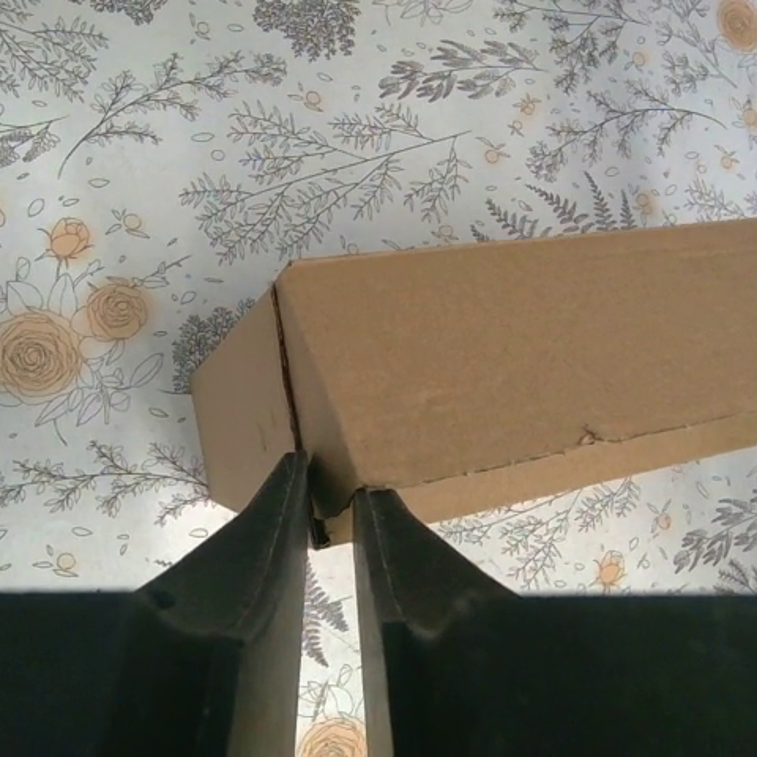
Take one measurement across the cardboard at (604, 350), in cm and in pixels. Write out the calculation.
Actual span ≈ 6.5 cm
Opposite edges: (594, 235), (616, 477)
Apparent span = sqrt((616 - 594)^2 + (477 - 235)^2) = 243 px
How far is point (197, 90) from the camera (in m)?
0.337
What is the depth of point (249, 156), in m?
0.342
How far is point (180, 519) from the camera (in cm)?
31.4
